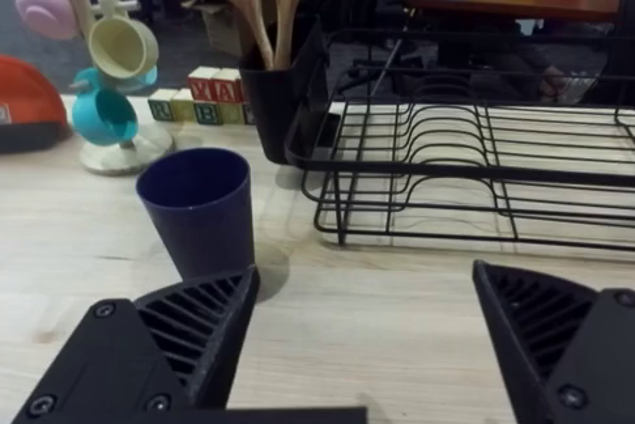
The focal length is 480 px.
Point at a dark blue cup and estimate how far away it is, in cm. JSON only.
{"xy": [192, 185], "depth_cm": 37.0}
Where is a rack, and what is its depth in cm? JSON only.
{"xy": [491, 190], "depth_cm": 48.7}
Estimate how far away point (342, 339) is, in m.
0.350
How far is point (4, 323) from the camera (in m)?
0.362
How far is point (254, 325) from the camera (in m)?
0.361
